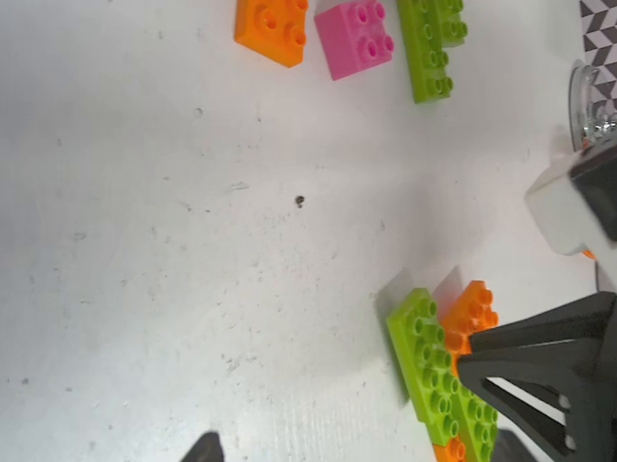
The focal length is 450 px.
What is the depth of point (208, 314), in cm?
17.7
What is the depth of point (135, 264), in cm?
15.7
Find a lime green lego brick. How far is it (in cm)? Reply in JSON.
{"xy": [424, 358], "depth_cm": 25.1}
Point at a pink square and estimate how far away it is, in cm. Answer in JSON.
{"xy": [357, 42], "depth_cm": 22.9}
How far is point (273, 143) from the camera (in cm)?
20.8
